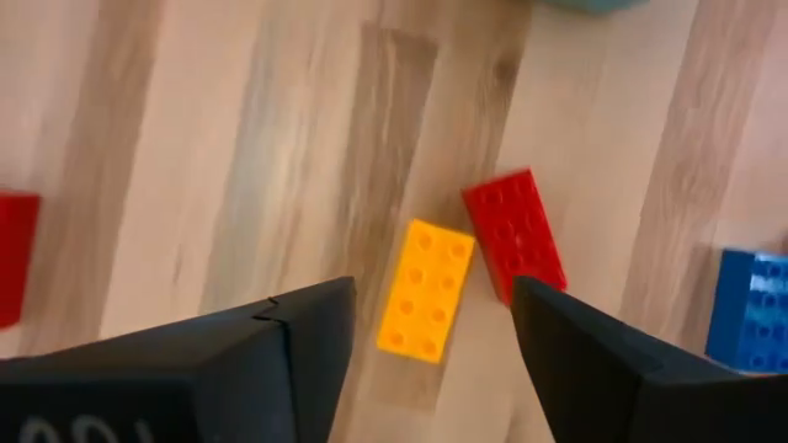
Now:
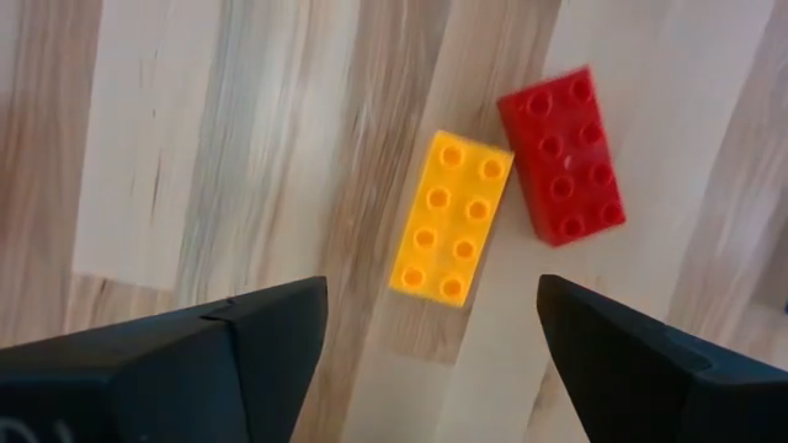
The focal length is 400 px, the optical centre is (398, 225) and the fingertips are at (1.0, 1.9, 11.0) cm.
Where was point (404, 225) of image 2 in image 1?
[388, 297]
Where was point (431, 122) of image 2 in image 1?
[408, 213]
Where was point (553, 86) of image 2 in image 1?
[502, 184]
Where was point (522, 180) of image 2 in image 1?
[484, 254]
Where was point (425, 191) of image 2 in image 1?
[404, 269]
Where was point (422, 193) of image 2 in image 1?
[402, 271]
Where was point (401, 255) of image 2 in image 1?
[386, 321]
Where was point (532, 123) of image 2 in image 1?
[488, 212]
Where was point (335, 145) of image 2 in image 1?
[330, 232]
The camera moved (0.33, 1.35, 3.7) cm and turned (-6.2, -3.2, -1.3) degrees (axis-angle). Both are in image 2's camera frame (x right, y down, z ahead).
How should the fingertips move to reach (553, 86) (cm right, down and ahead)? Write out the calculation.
Same point in image 1: (502, 184)
Lens distortion: small
Without the rotation = (502, 184) rotated by (6.2, 3.2, 1.3) degrees = (530, 141)
Parallax in y = 141 − 86 = 55 px
Pixels from centre = 141 − 225 = -84 px
Depth = (focal length × move down − pixels from centre × move ahead) / parallax = (400 × 1.35 − (-84) × 3.7) / 55 = (540 − (-310.8)) / 55 = 850.8 / 55 = 15.5 cm
Right of the camera = (x − centre x) × depth / focal length = (553 − 398) × 15.5 / 400 = 6.0 cm
Down from the camera = (y − centre y) × depth / focal length = (86 − 225) × 15.5 / 400 = -5.4 cm
Offset = (right, down, depth) − fingertips = (6.0, -5.4, 15.5) − (1.0, 1.9, 11.0) = (5.0, -7.3, 4.5) cm
Would closing now pinch that exact spot? no
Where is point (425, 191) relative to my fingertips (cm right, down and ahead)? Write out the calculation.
Same point in image 1: (404, 269)
Lens distortion: small
Without the rotation = (404, 269) rotated by (6.2, 3.2, 1.3) degrees = (426, 226)
Parallax in y = 226 − 191 = 35 px
Pixels from centre = 226 − 225 = 1 px
Depth = (focal length × move down − pixels from centre × move ahead) / parallax = (400 × 1.35 − 1 × 3.7) / 35 = (540 − 3.7) / 35 = 536.3 / 35 = 15.3 cm
Right of the camera = (x − centre x) × depth / focal length = (425 − 398) × 15.3 / 400 = 1.0 cm
Down from the camera = (y − centre y) × depth / focal length = (191 − 225) × 15.3 / 400 = -1.3 cm
Offset = (right, down, depth) − fingertips = (1.0, -1.3, 15.3) − (1.0, 1.9, 11.0) = (0.0, -3.2, 4.3) cm
Would closing now pinch that exact spot? no
